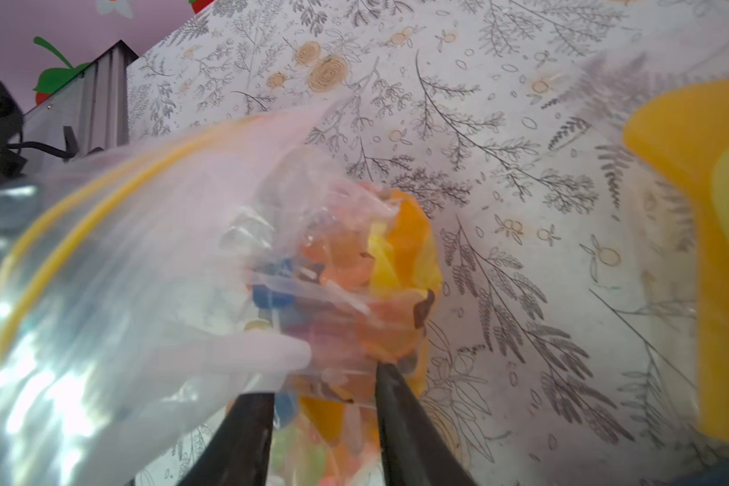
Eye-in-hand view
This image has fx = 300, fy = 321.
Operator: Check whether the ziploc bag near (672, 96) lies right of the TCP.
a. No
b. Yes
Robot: b. Yes
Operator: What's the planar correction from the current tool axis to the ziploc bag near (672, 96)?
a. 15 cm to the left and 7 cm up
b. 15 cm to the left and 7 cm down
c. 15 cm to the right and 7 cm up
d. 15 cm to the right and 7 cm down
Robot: c. 15 cm to the right and 7 cm up
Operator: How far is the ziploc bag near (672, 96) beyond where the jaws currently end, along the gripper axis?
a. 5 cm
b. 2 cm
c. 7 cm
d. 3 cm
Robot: c. 7 cm
